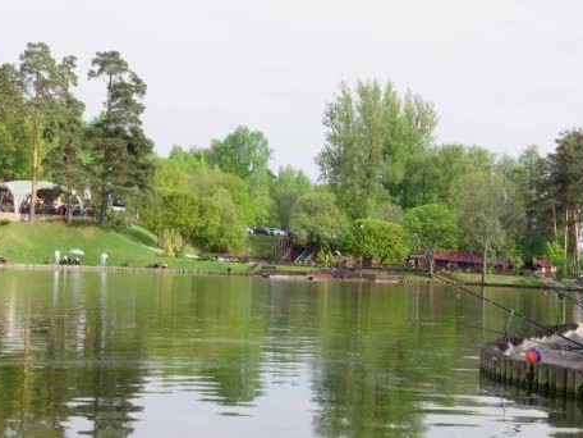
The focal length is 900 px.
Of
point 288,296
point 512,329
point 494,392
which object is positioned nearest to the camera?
point 494,392

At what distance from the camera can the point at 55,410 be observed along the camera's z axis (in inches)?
581

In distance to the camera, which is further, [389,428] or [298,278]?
[298,278]

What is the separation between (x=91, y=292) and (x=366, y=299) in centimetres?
1553

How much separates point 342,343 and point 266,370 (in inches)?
248

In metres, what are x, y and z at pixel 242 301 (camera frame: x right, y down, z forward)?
(-2.37, 3.98, 43.49)

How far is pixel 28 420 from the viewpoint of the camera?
13890mm

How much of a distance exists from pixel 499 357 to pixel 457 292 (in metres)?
45.6

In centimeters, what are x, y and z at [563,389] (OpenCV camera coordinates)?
(542, 341, 1817)

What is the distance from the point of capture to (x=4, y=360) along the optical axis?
20.1 m

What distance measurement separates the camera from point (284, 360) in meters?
22.3

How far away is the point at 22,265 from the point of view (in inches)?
2871

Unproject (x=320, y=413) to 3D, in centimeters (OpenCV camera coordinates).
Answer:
(50, 338, 1577)

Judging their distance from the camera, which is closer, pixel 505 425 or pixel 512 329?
pixel 505 425

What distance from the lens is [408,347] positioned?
26183 millimetres

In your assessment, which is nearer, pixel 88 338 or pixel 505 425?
pixel 505 425

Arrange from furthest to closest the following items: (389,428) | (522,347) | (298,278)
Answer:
(298,278)
(522,347)
(389,428)

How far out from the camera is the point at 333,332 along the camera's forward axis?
2976 cm

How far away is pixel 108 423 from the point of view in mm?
13990

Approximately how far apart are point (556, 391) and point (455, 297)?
39.3 meters

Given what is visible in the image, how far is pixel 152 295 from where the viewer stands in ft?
147

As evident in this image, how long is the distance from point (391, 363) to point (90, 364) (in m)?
7.43

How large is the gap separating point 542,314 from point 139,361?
2700cm
